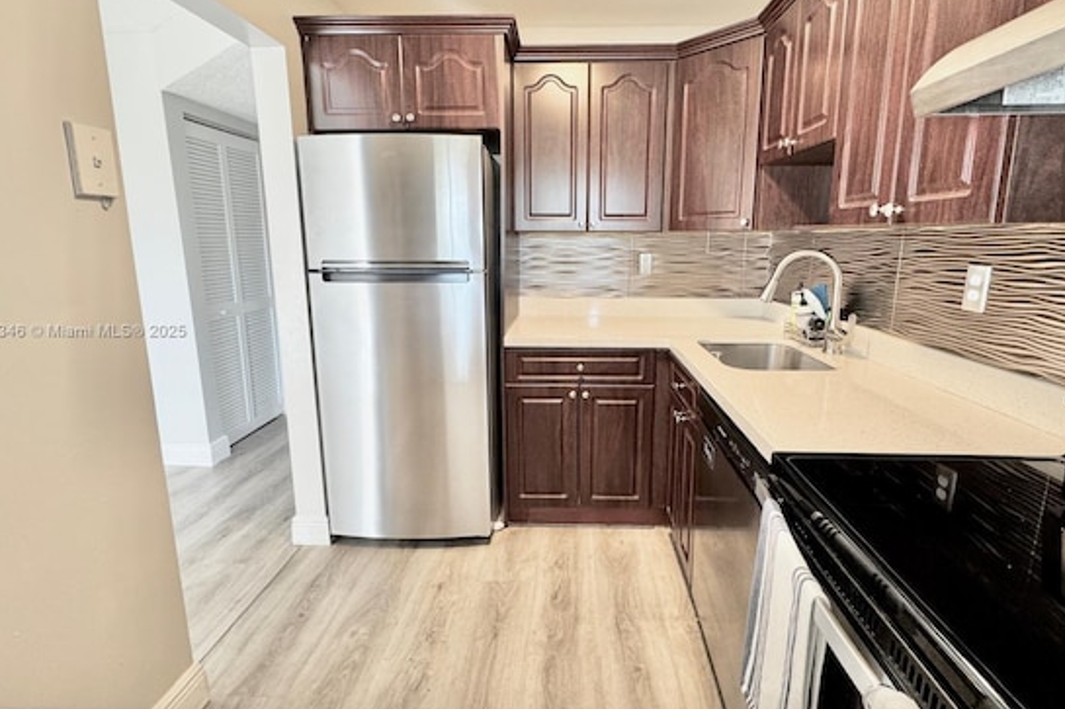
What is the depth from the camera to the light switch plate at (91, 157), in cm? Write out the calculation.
Opposite edges: (87, 125), (98, 201)
Actual size parallel to the image plane ≈ 17.6 cm
Size in pixels = √((98 - 87)² + (201 - 125)²) = 77 px
Focal length ≈ 510 px
Depth = focal length × actual size / size in pixels = 510 × 17.6 / 77 = 116.6 cm
